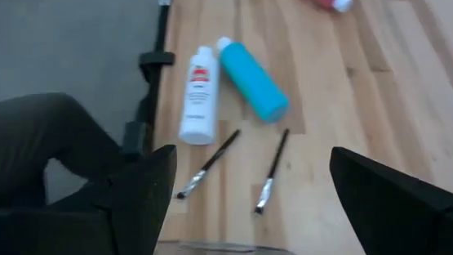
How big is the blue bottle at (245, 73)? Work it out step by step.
Physical size ~ 16.5 cm
Edge pixels: (218, 41), (281, 117)
Size in pixels = sqrt((281 - 218)**2 + (117 - 41)**2) = 99 px
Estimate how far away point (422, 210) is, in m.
0.062
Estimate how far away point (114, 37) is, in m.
1.616
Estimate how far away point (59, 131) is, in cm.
71.6
